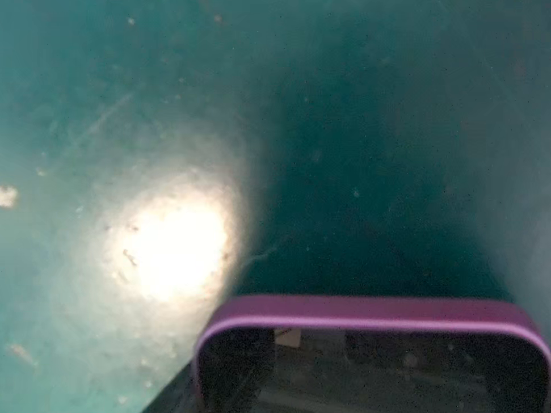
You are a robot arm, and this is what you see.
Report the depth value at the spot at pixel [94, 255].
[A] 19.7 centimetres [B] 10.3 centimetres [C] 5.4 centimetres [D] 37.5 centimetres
[B] 10.3 centimetres

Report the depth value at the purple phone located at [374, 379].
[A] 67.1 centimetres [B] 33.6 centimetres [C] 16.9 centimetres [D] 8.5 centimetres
[D] 8.5 centimetres

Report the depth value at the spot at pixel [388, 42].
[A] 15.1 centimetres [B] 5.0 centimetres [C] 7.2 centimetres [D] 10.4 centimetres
[C] 7.2 centimetres

